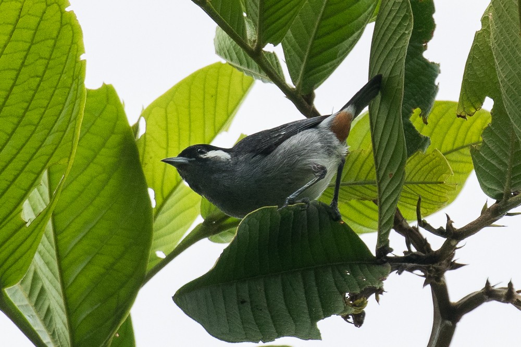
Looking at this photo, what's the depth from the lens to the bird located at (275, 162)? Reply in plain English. It's roughly 40.6 cm from the lens.
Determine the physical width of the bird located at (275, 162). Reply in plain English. I'd put it at 3.7 cm.
